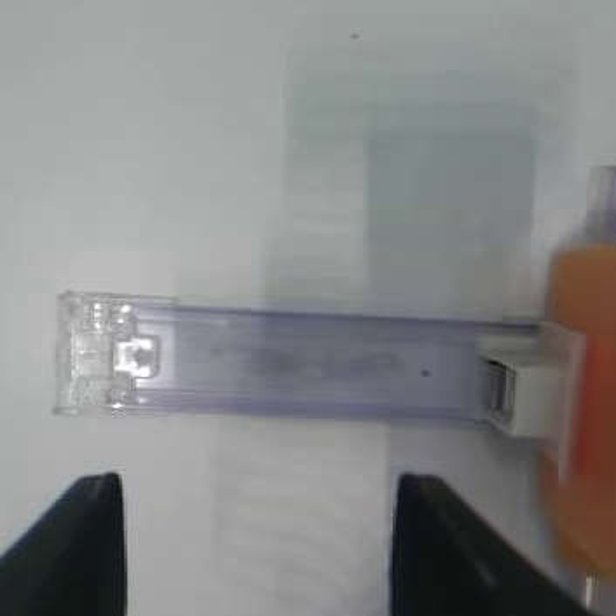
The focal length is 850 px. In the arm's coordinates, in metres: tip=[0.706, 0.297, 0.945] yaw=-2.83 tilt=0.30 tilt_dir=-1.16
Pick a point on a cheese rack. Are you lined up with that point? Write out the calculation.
Cheese rack: pixel (287, 360)
Where the gripper would land: (266, 358)
Offset right in the image ≈ 0.006 m
Offset up in the image ≈ -0.001 m
Image right, in the arm's axes = (cos(yaw), sin(yaw)) = (cos(-2.83), sin(-2.83)) = (-0.952, -0.307)
Image up, in the arm's axes = (-sin(yaw), cos(yaw)) = (0.307, -0.952)
Move = offset right · image right + offset up · image up = 0.006 · (-0.952, -0.307) + (-0.001) · (0.307, -0.952) = (-0.006, -0.001) m
Target = tip + move = (0.706, 0.297) + (-0.006, -0.001) = (0.700, 0.296) m
Length of the move = √((-0.006)² + (-0.001)²) = 0.006 m
Lined up (within 0.02 m)? 0.006 < 0.02, so yes
